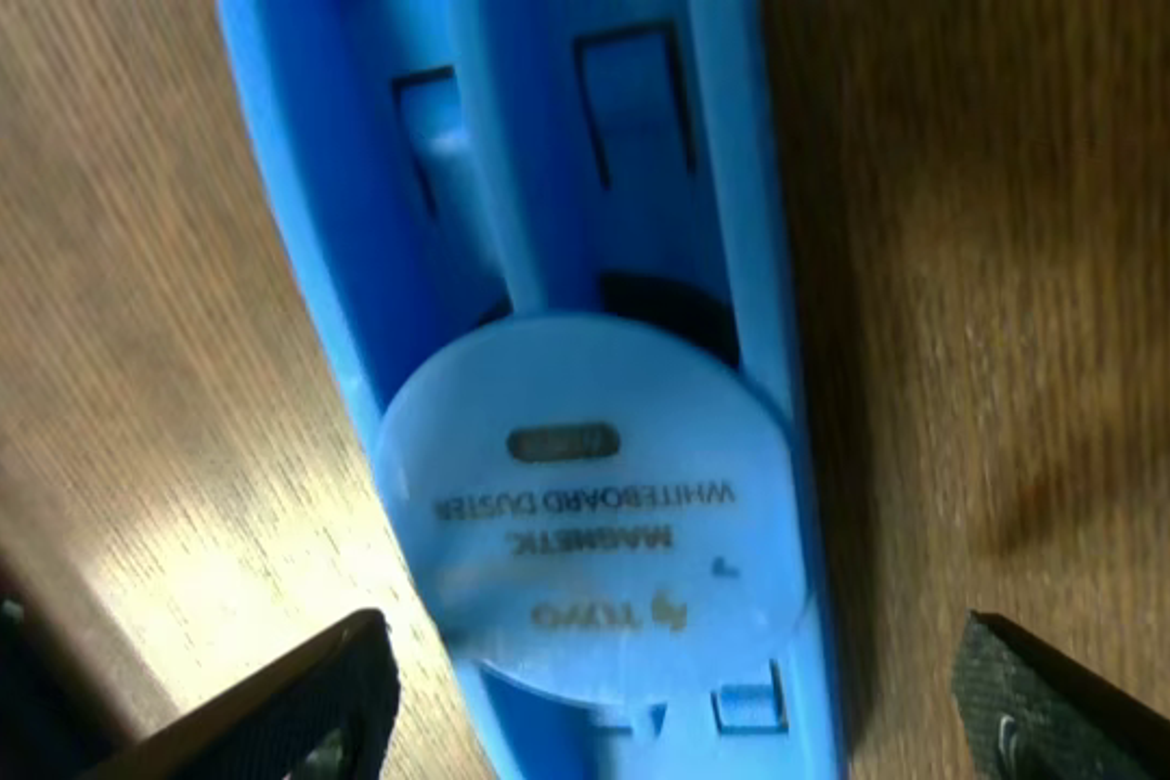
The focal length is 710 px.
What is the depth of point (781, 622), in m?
0.082
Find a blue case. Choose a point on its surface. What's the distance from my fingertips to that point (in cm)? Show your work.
Where the fingertips would meet: pixel (679, 645), depth ≈ 9.5 cm
Blue case: pixel (516, 144), depth ≈ 7.6 cm
Forward = object depth - fingertip depth = 7.6 - 9.5 = -1.9 cm
Right of the fingertips ≈ -1.7 cm
Down from the fingertips ≈ -6.1 cm
Distance = √(forward² + right² + down²) = √((-1.9)² + (-1.7)² + (-6.1)²) = 6.6 cm
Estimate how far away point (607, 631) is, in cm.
8.6
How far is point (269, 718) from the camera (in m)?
0.067
